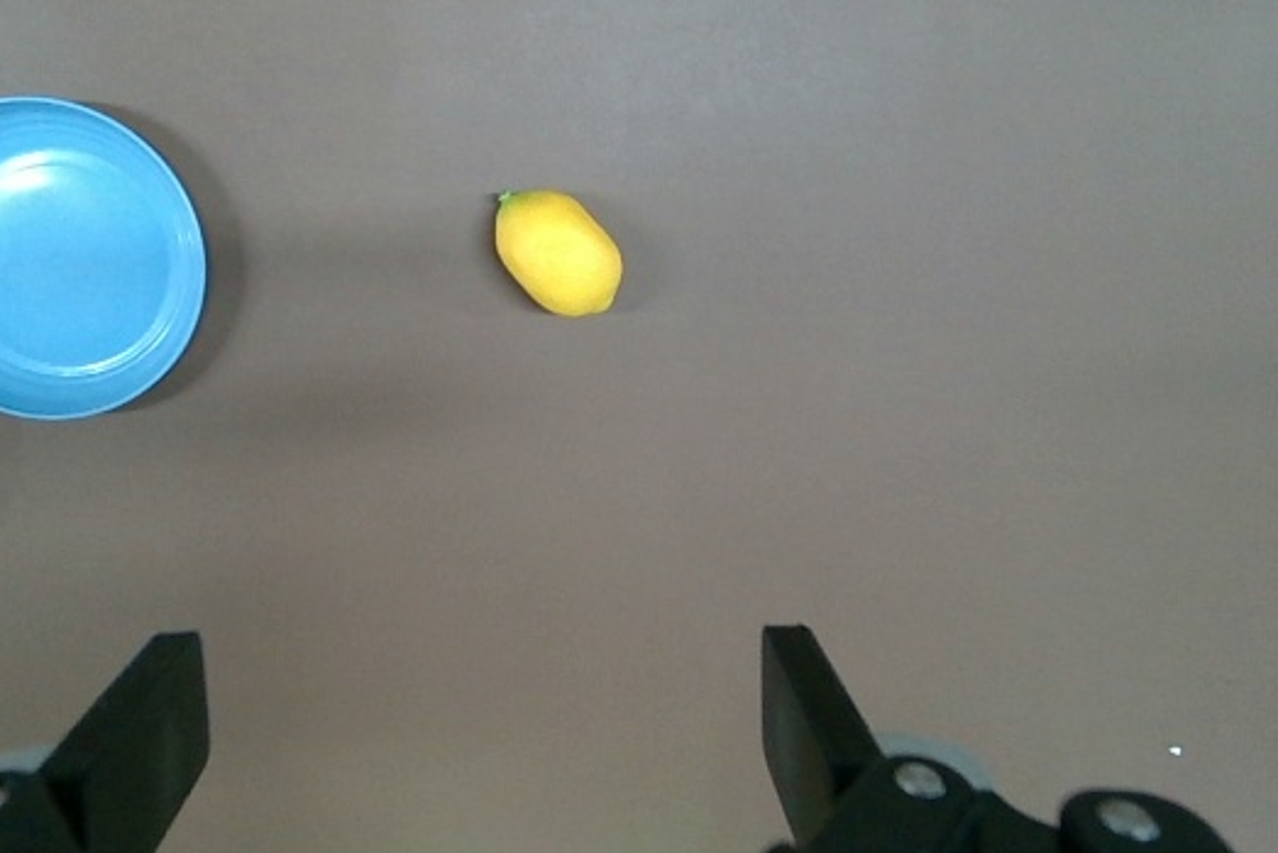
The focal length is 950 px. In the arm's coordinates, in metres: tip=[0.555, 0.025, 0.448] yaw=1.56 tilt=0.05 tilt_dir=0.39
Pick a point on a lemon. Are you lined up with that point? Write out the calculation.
Lemon: pixel (555, 250)
Going straight down, the gripper lands at: (509, 272)
Gap right in the image ≈ 0.028 m
Gap up in the image ≈ 0.020 m
Image right, in the arm's axes = (cos(yaw), sin(yaw)) = (cos(1.56), sin(1.56)) = (0.011, 1.000)
Image up, in the arm's axes = (-sin(yaw), cos(yaw)) = (-1.000, 0.011)
Move = gap right × image right + gap up × image up = 0.028 × (0.011, 1.000) + 0.020 × (-1.000, 0.011) = (-0.020, 0.028) m
New position = tip + move = (0.555, 0.025) + (-0.020, 0.028) = (0.535, 0.053) m
Length of the move = √((-0.020)² + 0.028²) = 0.034 m
Lined up (within 0.02 m)? 0.034 ≥ 0.02, so no
